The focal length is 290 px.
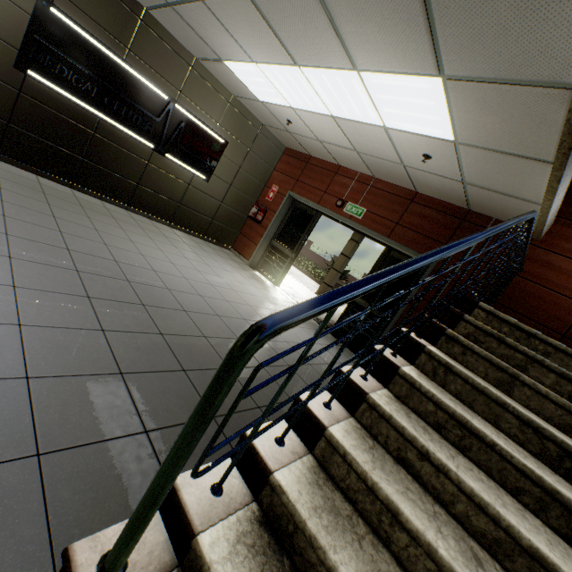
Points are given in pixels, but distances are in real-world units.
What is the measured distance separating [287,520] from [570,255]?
519cm

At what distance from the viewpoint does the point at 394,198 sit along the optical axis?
5.79 metres

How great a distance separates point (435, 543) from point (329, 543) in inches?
16.3

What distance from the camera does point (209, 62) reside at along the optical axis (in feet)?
17.4

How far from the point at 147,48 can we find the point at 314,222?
15.1 ft

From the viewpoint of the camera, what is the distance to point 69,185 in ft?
17.3

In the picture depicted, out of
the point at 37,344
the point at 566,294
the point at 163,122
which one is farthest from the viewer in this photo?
the point at 163,122

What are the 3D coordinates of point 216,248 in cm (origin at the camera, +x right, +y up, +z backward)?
(-185, 99, -762)

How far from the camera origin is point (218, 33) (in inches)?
163

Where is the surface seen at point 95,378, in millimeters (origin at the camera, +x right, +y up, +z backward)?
(-1213, -588, -1818)

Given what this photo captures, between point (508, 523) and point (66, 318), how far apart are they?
2848 millimetres

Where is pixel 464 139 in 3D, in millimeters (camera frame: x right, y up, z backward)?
(2021, 1657, -3242)

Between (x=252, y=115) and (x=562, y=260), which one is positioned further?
(x=252, y=115)

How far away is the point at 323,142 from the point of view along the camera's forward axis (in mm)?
5906

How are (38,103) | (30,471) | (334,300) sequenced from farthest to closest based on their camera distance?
(38,103)
(30,471)
(334,300)

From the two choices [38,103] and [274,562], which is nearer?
[274,562]

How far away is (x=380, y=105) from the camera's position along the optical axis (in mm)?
3529

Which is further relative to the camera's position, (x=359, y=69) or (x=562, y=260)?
(x=562, y=260)

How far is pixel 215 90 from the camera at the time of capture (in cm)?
605

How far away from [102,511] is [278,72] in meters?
5.13

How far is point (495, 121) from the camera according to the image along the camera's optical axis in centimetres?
273

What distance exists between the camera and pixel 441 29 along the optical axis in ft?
7.11

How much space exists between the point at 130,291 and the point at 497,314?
355 centimetres
